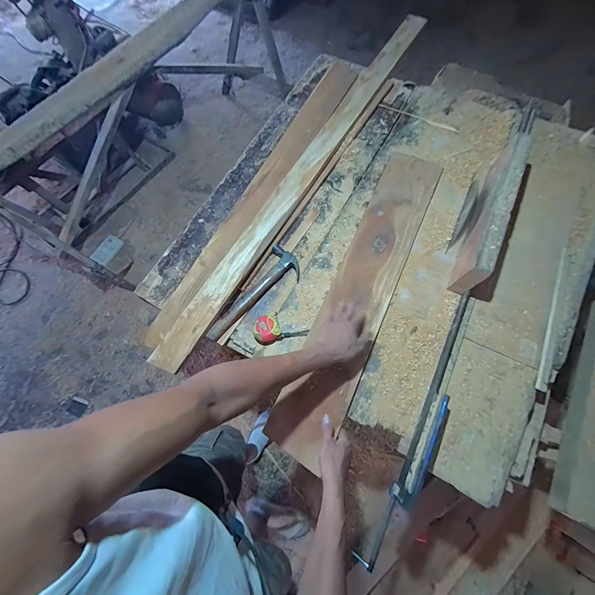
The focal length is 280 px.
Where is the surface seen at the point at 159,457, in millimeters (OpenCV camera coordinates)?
(-136, 159, 282)

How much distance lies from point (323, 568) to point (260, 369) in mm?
314

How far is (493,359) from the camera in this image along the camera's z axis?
72.4 cm

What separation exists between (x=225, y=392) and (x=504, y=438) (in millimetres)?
664

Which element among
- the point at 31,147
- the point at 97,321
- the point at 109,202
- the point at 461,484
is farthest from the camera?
the point at 109,202

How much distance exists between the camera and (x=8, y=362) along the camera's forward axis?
1.46 meters

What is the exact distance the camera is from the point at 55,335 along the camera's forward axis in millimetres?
1498

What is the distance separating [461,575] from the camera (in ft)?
3.70

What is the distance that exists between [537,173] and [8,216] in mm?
1942

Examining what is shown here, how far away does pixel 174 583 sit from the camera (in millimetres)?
249

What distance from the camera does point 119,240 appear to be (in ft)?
5.52

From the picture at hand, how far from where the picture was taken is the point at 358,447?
1.29 m

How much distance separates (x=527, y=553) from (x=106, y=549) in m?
1.63

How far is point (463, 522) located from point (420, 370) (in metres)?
0.94

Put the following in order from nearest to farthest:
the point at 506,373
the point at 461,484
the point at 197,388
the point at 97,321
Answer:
1. the point at 197,388
2. the point at 461,484
3. the point at 506,373
4. the point at 97,321

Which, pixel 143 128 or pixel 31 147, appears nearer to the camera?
pixel 31 147

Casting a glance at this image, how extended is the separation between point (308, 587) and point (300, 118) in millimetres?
1164

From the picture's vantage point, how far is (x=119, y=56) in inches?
48.33

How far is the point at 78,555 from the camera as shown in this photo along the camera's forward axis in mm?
193

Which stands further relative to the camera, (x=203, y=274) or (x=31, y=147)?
(x=31, y=147)

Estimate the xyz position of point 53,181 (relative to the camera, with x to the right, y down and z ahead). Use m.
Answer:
(-1.460, -0.693, 1.704)

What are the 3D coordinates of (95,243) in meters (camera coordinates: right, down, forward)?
(-1.190, -0.317, 1.674)

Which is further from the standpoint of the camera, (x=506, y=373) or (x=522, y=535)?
(x=522, y=535)
